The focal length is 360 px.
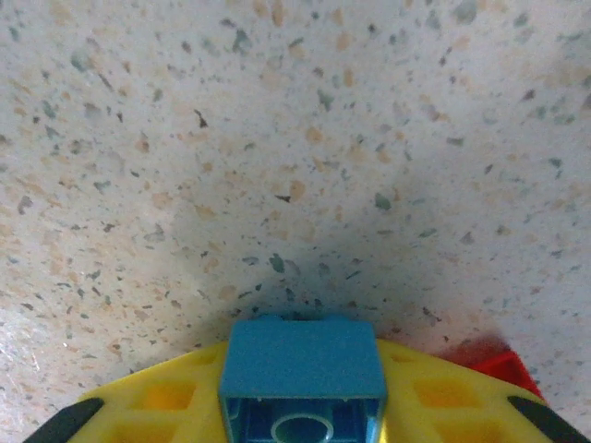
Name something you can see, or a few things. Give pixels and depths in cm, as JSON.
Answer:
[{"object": "blue brick", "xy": [300, 355], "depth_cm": 7.0}]

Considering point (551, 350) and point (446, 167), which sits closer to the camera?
point (446, 167)

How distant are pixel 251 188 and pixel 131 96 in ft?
0.089

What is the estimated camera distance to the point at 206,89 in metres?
0.064

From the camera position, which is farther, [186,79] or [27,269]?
[27,269]

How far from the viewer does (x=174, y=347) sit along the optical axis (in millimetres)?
95

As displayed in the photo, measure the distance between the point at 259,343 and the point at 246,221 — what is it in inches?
0.98

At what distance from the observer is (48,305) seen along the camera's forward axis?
88 millimetres

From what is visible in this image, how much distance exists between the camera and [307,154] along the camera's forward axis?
2.72 inches

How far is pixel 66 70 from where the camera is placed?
0.062m

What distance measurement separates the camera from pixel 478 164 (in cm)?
7.0

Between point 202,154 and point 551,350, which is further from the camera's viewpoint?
point 551,350

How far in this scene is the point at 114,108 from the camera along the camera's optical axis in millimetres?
65

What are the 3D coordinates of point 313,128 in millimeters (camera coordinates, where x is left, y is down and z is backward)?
(-3, -18, -67)

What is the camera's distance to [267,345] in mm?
72

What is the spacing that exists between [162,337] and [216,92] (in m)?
0.064

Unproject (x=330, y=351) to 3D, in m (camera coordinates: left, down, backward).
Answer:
(-0.007, 0.025, -0.071)
